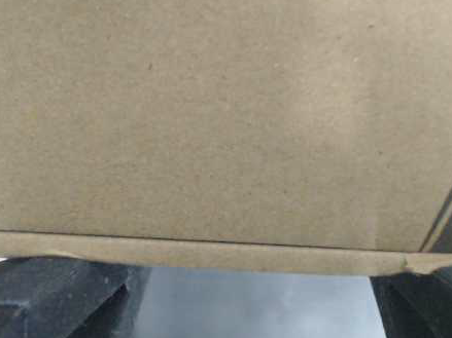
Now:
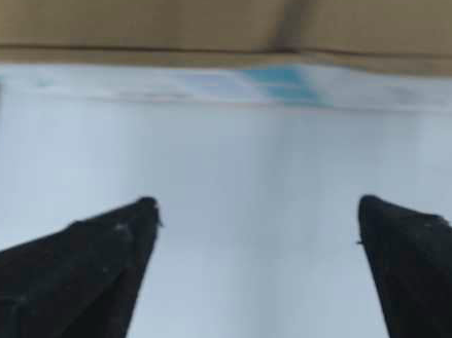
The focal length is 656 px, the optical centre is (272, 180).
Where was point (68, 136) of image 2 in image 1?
out of view
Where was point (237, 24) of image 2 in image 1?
out of view
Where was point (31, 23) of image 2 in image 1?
out of view
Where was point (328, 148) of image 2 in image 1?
out of view
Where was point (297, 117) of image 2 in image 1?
out of view
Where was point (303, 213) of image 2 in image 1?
out of view
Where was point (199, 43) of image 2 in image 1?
out of view
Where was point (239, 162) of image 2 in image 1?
out of view
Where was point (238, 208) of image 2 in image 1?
out of view
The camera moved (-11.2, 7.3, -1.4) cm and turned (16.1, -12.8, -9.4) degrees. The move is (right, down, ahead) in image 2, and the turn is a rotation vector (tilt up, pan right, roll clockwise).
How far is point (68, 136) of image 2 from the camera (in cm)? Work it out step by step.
Same point in image 1: out of view, so can't triangulate
Depth ~ 30.2 cm
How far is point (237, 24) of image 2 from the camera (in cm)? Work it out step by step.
Same point in image 1: out of view, so can't triangulate
Depth ~ 20.6 cm
